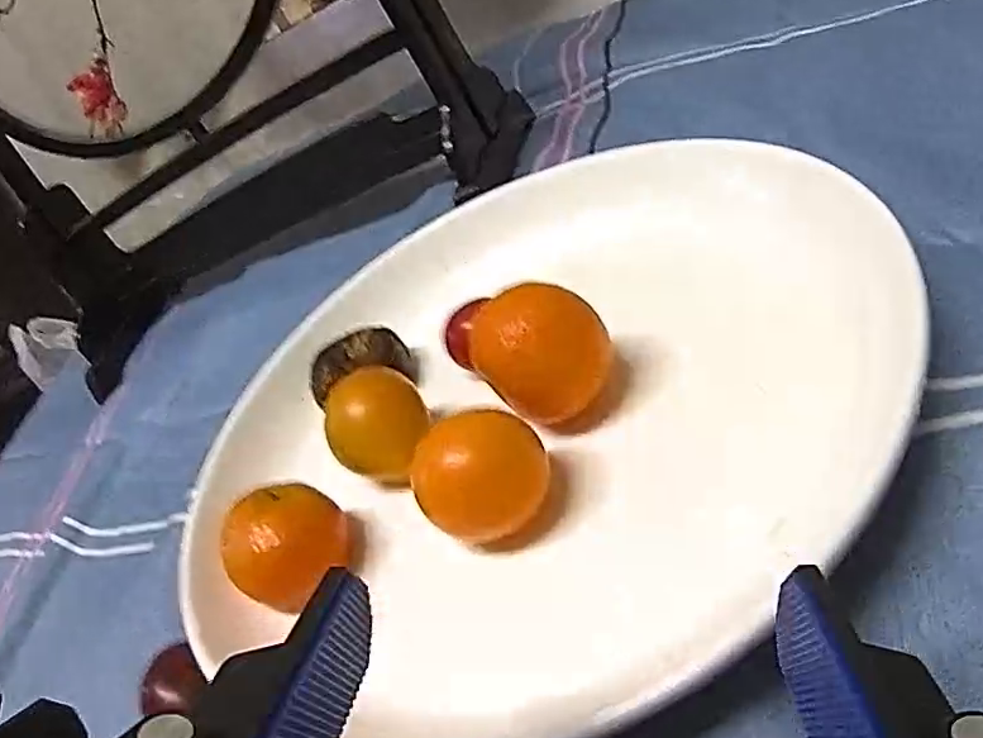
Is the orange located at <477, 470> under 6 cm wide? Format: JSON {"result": true}
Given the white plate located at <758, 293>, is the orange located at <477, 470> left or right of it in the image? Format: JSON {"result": "left"}
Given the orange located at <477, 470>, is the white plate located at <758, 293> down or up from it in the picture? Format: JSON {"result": "up"}
